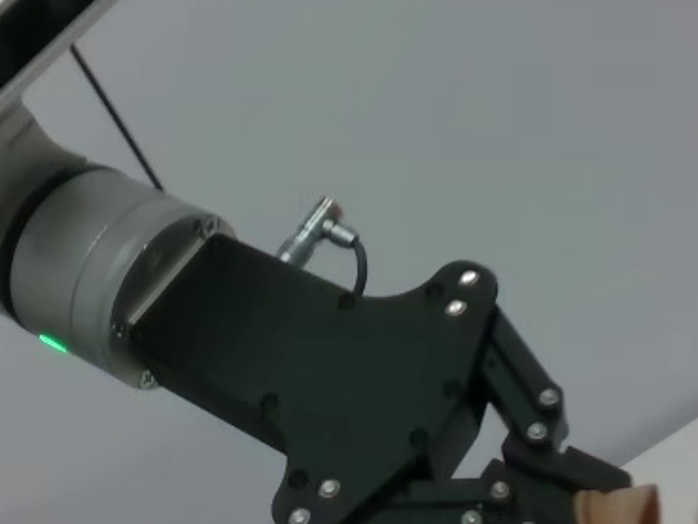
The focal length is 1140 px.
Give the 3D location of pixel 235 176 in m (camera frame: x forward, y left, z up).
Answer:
(0.714, 0.071, 0.053)

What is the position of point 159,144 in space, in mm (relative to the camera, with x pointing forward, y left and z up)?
(703, 116, 72)

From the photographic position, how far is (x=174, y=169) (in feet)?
2.319

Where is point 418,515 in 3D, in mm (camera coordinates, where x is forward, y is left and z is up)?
(303, -18, -66)

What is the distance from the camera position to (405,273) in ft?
2.437

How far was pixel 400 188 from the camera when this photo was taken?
735mm

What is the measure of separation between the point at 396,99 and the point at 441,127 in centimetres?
3.5

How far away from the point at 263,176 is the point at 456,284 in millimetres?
401

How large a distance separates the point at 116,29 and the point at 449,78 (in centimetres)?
21.0

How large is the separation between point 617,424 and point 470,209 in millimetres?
182

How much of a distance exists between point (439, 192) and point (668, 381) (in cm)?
20.9

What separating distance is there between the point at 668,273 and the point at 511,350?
48.1cm

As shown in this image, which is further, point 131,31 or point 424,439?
point 131,31

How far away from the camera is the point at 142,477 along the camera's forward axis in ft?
2.379

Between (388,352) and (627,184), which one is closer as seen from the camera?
(388,352)

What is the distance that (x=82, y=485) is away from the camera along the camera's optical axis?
0.719m

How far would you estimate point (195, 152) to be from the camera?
708mm

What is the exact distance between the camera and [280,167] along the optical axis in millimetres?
719

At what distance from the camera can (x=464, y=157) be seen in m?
0.741

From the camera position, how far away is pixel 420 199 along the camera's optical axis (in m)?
0.739
